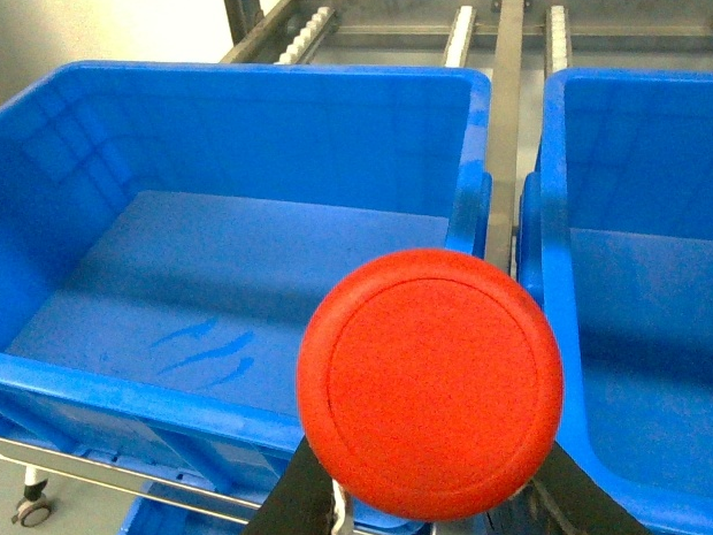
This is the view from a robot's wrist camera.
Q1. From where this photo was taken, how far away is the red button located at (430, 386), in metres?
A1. 0.059 metres

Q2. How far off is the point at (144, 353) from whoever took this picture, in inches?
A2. 16.6 inches

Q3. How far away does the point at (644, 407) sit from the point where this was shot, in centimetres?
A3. 34.1 centimetres

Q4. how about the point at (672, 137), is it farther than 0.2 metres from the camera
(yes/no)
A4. yes

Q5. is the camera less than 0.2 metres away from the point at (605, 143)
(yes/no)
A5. no

